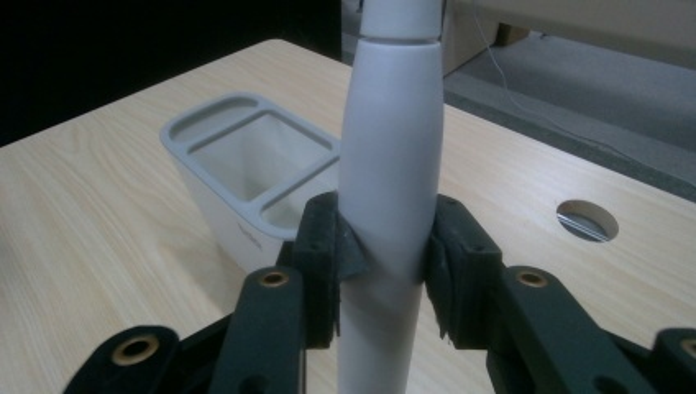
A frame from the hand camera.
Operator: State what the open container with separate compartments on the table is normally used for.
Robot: It is normally used for holding and organizing small items, such as pens or toothbrushes.
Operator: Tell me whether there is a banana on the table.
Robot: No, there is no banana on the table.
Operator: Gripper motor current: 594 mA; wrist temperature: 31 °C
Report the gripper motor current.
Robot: 594 mA
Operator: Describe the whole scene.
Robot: A black two-fingered gripper holds a smooth, pale, upright object above a light wood-grain table. Behind it stands a white container with a grey divided rim, and there is a round hole in the tabletop to the right. Grey flooring is visible beyond the table, and the upper left is very dark.
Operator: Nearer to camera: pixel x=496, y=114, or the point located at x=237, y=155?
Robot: The point located at x=237, y=155.
